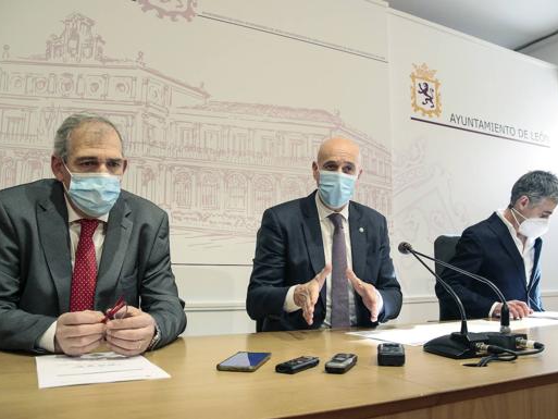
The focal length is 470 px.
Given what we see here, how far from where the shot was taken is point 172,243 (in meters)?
2.70

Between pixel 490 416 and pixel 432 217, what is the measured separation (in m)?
3.00

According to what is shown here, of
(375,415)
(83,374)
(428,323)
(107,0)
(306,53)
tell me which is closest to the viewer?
(375,415)

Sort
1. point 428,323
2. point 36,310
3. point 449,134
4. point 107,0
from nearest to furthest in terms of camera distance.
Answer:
1. point 36,310
2. point 428,323
3. point 107,0
4. point 449,134

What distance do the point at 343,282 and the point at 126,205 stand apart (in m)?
0.89

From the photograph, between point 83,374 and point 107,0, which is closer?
point 83,374

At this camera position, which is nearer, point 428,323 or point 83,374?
point 83,374

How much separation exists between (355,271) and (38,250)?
118cm

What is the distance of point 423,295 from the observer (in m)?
3.60

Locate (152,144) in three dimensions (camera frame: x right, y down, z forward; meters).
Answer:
(-0.71, -0.37, 2.68)

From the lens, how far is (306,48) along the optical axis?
10.6 ft

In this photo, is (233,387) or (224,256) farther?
(224,256)

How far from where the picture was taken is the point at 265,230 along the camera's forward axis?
6.55 feet

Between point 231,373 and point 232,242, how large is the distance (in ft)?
6.26

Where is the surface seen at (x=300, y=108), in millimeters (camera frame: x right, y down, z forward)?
(148, -686, 3167)

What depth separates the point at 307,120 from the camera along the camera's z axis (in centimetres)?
318

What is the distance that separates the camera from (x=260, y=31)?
307 centimetres

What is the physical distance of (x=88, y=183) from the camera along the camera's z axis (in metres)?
1.48

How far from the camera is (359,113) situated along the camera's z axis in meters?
3.40

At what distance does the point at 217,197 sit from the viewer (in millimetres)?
2832

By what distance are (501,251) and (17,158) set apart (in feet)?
8.46

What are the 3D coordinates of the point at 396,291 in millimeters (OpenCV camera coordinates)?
(501, 348, 1976)

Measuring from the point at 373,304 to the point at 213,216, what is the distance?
142 centimetres
